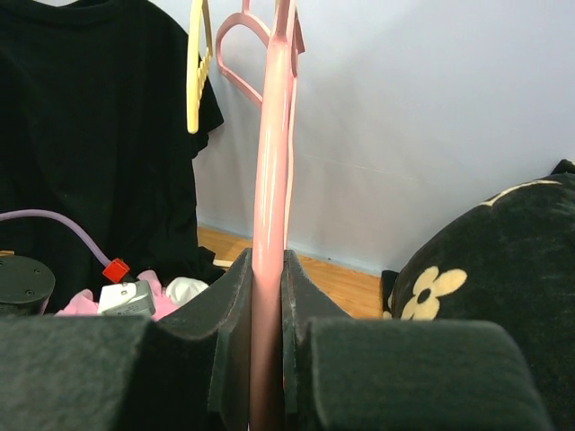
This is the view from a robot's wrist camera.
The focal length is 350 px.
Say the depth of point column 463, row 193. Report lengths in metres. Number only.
0.684
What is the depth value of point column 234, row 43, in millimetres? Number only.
693
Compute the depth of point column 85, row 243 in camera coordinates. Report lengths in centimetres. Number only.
51.9
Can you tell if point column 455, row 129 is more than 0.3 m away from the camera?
yes
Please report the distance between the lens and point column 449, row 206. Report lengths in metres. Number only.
0.704
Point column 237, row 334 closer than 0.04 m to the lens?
no
